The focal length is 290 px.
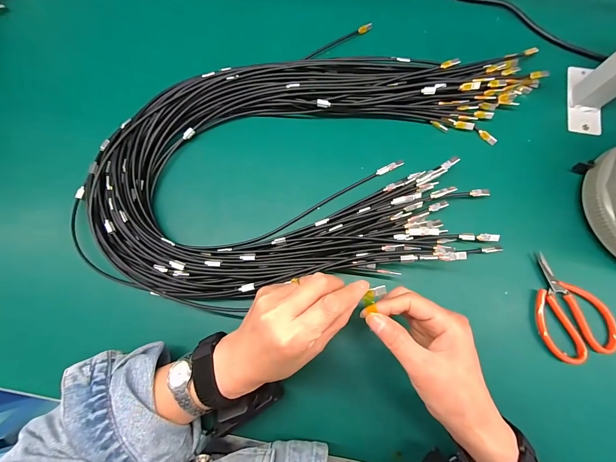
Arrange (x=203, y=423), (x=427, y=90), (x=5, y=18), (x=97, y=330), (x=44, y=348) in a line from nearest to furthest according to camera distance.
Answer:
(x=203, y=423), (x=427, y=90), (x=5, y=18), (x=44, y=348), (x=97, y=330)

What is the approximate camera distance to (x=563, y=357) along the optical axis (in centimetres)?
30.4

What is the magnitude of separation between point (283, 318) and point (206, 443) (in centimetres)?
30.6

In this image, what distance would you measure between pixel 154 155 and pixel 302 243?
0.738 ft

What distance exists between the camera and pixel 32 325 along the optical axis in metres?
0.897

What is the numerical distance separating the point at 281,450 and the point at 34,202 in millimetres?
855

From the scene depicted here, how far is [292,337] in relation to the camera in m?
0.203

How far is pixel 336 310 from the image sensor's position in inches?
8.42

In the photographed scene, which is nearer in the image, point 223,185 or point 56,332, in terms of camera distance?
point 223,185

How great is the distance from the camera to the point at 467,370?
8.47 inches

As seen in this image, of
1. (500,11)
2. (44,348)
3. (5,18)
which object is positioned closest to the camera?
(500,11)

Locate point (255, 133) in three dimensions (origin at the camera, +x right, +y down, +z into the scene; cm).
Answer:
(-7.3, -13.5, 40.2)

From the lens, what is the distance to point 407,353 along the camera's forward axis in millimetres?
221

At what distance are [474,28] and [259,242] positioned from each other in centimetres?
43.5

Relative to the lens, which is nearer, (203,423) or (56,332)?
(203,423)

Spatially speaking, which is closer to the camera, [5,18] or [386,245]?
[386,245]

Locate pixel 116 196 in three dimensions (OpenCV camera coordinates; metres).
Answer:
(-0.223, -0.040, 0.339)

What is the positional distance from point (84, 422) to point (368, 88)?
452 mm

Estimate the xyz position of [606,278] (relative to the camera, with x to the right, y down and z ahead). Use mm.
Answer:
(342, 55, 334)

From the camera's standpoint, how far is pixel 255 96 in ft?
1.276

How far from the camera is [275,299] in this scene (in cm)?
22.3

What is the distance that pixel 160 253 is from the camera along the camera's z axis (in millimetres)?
329

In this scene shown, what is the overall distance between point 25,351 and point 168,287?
0.961 m
